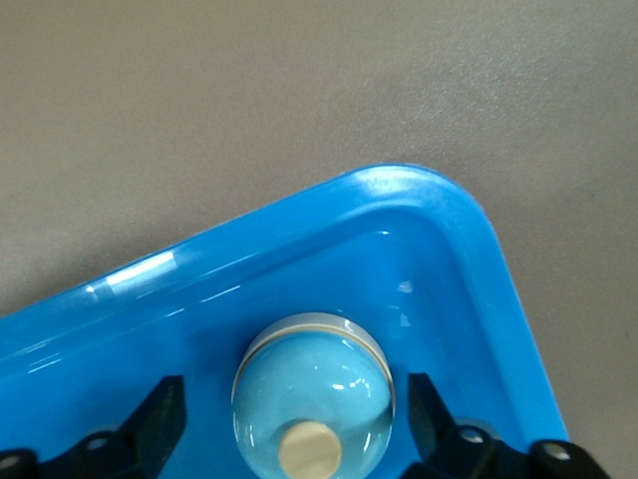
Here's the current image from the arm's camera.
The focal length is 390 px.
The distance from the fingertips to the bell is 0.04m.
